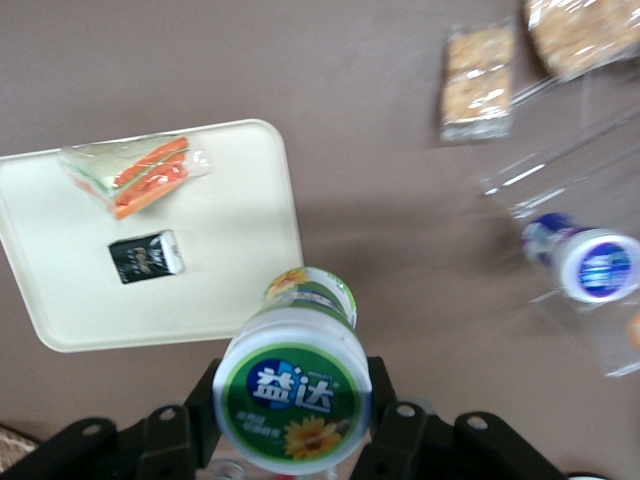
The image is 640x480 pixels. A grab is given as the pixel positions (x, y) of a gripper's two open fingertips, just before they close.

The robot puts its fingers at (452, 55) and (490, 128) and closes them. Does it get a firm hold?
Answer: No

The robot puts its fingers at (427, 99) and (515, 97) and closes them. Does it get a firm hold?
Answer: Yes

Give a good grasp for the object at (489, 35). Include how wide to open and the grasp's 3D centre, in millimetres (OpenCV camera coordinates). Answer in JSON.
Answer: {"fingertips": [[431, 83], [513, 84]], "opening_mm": 83, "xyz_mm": [152, -161, 393]}

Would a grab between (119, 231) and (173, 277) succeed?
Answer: Yes

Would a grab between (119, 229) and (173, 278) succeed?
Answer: Yes

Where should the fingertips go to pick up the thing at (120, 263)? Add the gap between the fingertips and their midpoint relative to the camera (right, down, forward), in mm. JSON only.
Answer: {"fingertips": [[128, 224], [165, 283]], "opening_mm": 86, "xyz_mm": [-223, 18, 483]}

